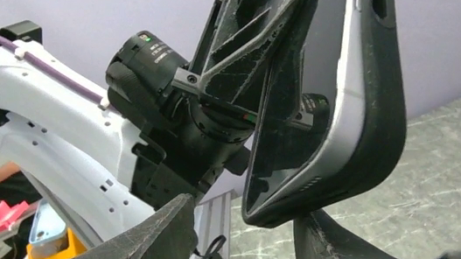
[request] Lateral offset direction of the black case at (368, 167) relative to the TCP: left or right?
[reply] Right.
[request] depth from camera for the black case at (368, 167)
[reply] About 0.090 metres.
